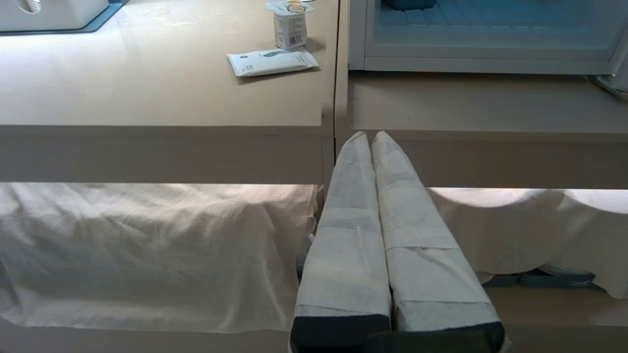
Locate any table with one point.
column 135, row 86
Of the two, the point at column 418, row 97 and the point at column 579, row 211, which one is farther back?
The point at column 579, row 211.
